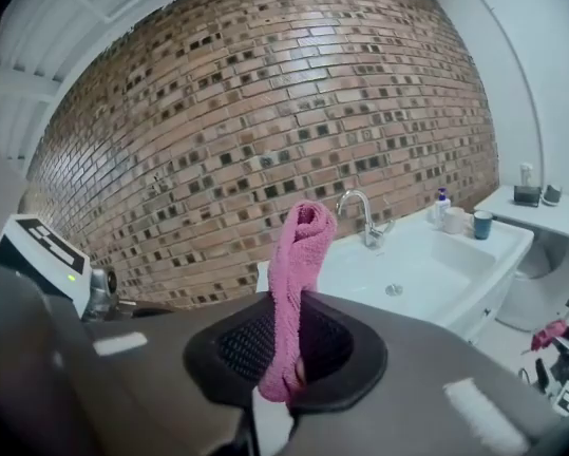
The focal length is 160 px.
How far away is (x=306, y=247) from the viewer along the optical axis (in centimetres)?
10.2

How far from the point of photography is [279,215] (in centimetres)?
64.5

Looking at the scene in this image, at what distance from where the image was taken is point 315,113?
51.7cm

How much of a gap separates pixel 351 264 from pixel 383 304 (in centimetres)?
19.2

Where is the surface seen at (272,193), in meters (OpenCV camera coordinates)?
(-0.046, -0.135, 0.616)

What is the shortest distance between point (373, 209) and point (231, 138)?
0.660 m

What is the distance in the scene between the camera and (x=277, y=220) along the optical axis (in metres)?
0.650

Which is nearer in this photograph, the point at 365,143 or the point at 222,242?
the point at 365,143

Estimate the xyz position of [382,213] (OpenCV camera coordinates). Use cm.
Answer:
(44.5, -6.0, 64.8)

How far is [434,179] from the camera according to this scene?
1.951 feet

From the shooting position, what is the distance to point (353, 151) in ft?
1.849

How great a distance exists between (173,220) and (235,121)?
0.504 m

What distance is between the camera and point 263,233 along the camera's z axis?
66.9 cm

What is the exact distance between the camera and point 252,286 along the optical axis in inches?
29.66

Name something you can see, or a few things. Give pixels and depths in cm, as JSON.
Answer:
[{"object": "cloth", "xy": [300, 255], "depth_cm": 10.1}]

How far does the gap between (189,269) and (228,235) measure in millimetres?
297

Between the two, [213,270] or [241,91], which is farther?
[213,270]
